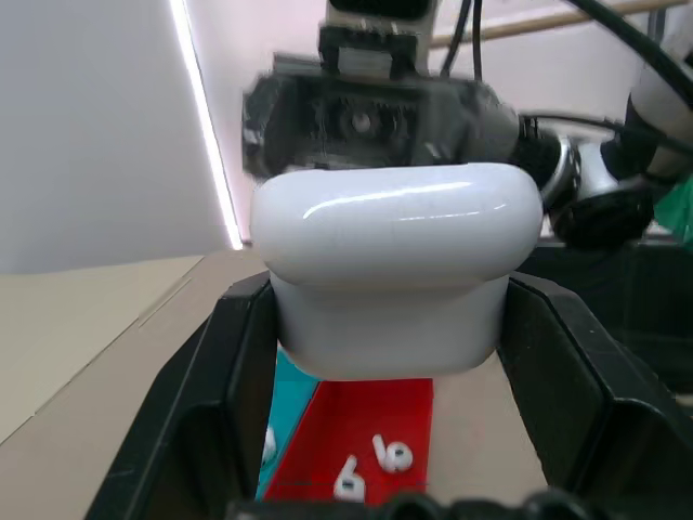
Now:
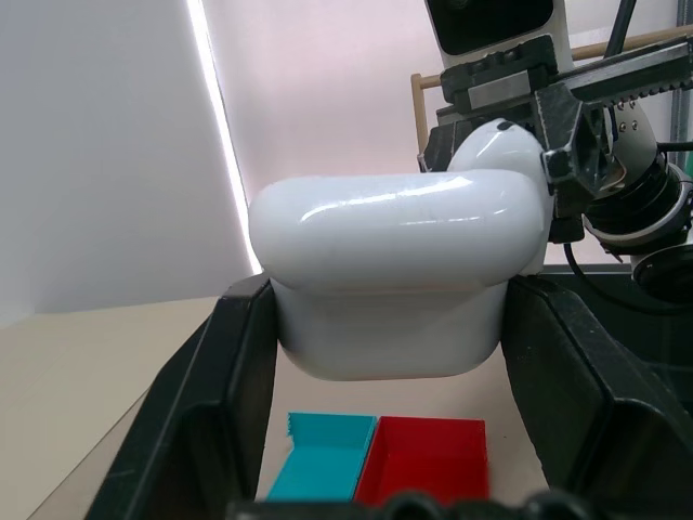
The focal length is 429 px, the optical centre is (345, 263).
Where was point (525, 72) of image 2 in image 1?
moved
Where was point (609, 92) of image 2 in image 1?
moved
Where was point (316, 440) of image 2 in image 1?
[287, 375]
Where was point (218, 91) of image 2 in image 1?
[193, 52]
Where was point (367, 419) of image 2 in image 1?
hidden
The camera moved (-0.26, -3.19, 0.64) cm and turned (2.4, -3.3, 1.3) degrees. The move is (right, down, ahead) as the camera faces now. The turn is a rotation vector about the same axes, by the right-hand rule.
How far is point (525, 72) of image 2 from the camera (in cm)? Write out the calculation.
In image 1: it moved, so can't triangulate
Estimated depth ≈ 13.1 cm
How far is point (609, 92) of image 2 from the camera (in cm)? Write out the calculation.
In image 1: it moved, so can't triangulate
Estimated depth ≈ 11.7 cm
